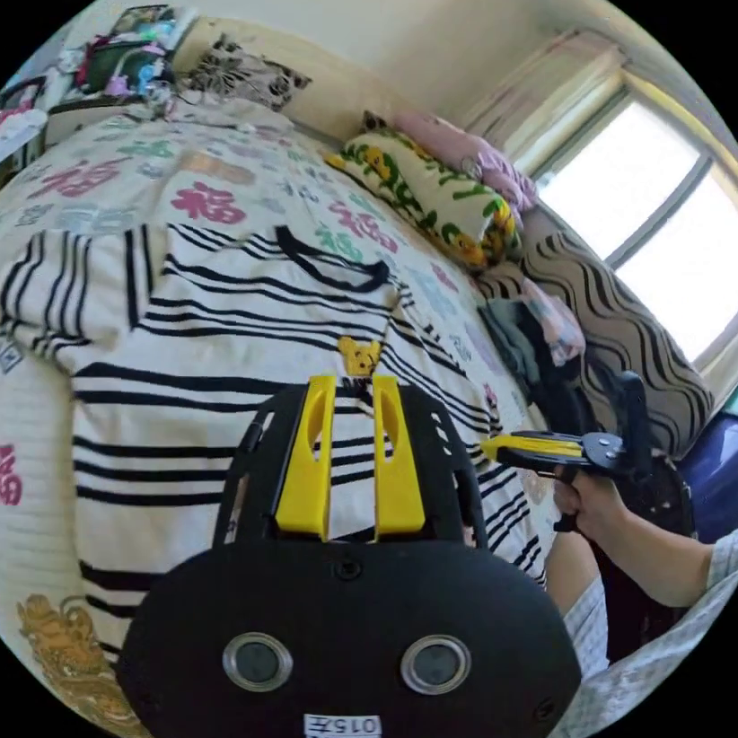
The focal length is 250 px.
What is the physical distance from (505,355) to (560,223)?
114.5 cm

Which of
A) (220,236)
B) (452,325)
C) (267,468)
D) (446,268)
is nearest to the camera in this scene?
(267,468)

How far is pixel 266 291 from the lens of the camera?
31.6cm

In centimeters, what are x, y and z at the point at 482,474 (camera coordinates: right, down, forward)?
(19.4, 17.7, 38.2)

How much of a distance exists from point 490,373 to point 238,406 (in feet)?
2.11

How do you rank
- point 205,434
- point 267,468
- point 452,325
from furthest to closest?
1. point 452,325
2. point 205,434
3. point 267,468

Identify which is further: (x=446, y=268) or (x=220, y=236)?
(x=446, y=268)

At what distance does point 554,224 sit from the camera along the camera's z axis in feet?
3.77

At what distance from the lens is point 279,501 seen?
0.214 ft

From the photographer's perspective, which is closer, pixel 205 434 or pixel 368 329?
pixel 205 434

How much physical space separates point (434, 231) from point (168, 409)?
52.53 inches

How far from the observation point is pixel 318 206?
1.967 ft

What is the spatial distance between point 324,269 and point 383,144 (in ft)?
4.12

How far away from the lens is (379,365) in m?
0.37

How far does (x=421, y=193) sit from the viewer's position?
1072 mm

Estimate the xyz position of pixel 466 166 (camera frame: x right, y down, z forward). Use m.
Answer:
(0.507, -1.019, 0.979)

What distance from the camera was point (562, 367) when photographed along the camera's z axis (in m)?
0.78

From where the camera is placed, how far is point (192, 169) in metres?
0.38

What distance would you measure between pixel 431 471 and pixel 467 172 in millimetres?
1469

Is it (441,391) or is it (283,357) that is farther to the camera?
(441,391)

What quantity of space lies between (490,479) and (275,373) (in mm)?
391

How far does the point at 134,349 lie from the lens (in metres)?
0.17

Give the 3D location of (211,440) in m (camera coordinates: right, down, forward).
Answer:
(-0.128, 0.058, 0.175)
